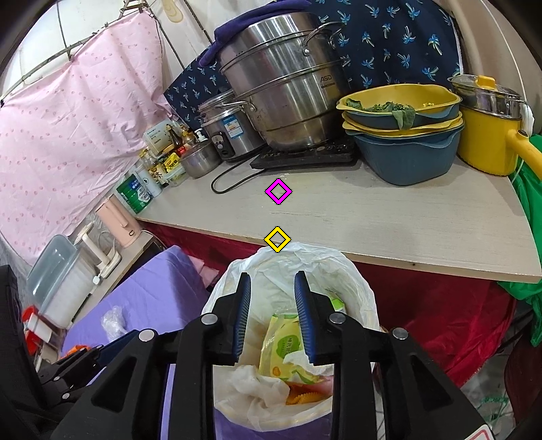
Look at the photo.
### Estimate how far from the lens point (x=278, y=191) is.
455 millimeters.

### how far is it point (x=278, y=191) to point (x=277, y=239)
152 millimeters.

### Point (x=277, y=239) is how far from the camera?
340 millimeters.

